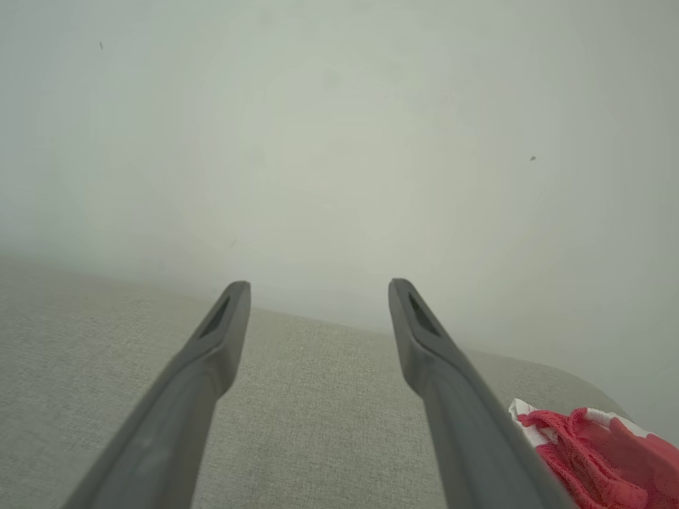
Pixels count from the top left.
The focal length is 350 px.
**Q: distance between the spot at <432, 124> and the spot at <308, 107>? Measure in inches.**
About 6.2 inches, straight-line.

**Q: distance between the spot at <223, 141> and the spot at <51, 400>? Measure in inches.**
About 14.2 inches, straight-line.

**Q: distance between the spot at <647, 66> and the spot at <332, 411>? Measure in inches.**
About 20.1 inches, straight-line.

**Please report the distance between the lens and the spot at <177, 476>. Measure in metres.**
That's 0.057 metres.

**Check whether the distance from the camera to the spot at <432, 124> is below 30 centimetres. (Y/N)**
N

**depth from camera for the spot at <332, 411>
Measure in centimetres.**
It's roughly 26.2 centimetres from the lens.

